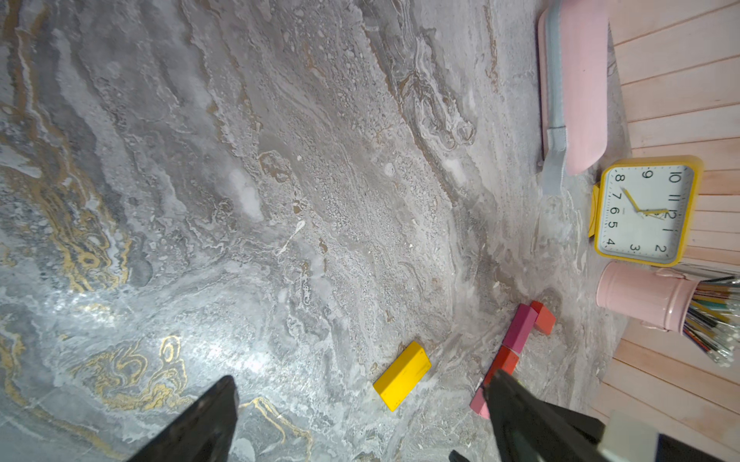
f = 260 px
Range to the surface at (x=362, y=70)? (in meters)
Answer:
Around 0.190m.
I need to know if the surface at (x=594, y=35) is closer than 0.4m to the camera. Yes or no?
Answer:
Yes
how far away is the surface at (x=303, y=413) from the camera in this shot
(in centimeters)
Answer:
I'd say 21.6cm.
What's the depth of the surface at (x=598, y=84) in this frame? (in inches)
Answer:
Estimated at 11.0in.
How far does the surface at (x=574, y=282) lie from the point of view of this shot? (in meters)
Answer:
Looks like 0.452m.
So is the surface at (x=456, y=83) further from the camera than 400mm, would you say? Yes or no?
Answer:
No
